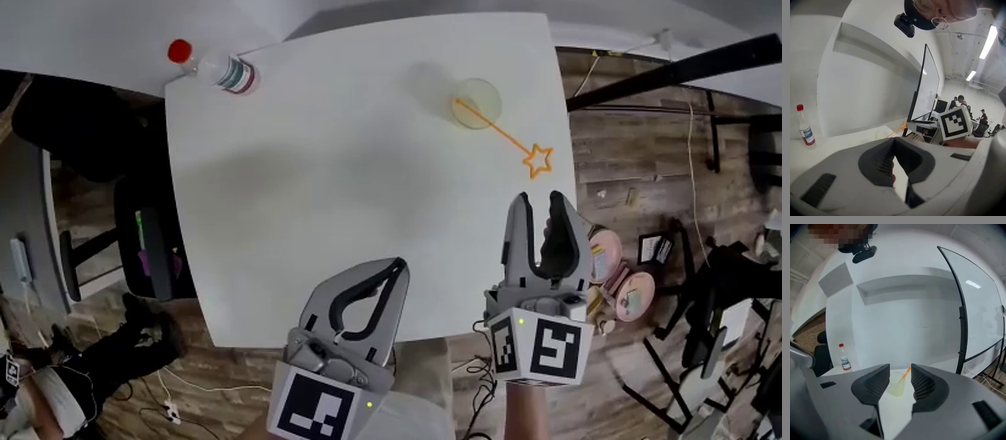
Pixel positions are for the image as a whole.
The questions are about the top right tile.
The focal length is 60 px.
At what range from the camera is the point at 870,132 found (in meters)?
0.434

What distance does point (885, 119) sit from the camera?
2.695 ft

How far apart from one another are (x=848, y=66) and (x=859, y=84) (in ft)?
0.549

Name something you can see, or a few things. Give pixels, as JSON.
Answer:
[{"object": "bottle", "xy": [804, 131]}]

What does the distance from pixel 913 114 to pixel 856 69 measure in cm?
67.1

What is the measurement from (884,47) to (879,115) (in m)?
0.704

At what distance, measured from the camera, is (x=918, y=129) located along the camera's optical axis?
21.2cm

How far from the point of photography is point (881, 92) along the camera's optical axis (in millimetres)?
642

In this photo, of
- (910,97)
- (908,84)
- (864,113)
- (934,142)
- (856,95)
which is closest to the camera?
(934,142)

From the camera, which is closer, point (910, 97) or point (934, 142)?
point (934, 142)

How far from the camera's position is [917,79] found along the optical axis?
113.1cm

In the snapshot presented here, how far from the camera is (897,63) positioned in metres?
0.674

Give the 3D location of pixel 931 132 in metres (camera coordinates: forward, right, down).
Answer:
(0.179, 0.102, 0.075)

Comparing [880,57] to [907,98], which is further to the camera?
[907,98]

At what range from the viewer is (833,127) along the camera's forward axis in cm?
36.1

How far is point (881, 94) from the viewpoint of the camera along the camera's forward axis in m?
0.647

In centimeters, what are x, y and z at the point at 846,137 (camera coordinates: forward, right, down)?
(30.3, -32.4, 19.3)

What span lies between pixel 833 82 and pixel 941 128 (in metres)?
0.606
